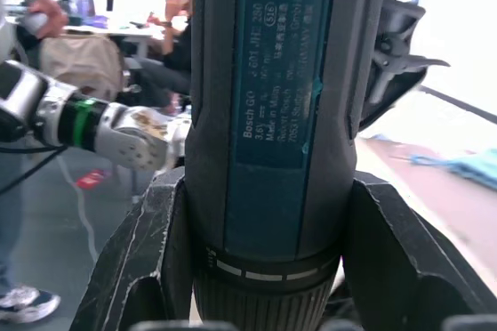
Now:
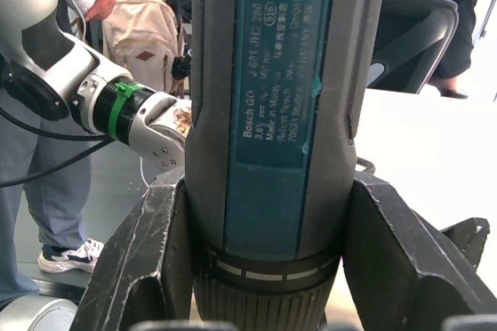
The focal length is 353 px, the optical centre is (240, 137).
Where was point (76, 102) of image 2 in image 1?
moved
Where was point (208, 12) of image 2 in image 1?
on the gripper
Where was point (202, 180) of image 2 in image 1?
on the gripper
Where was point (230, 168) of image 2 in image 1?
on the gripper
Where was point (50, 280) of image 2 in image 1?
out of view
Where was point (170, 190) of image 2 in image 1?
on the gripper
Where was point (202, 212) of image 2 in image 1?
on the gripper
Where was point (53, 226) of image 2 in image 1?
out of view
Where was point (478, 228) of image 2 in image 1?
hidden
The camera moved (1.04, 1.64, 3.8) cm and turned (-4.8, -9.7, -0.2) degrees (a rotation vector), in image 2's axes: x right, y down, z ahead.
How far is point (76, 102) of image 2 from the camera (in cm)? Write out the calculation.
Match in image 1: it moved, so can't triangulate
Depth ≈ 29.5 cm
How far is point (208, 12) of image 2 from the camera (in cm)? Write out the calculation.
Match in image 1: it moves with the camera, so can't triangulate
Depth ≈ 6.2 cm
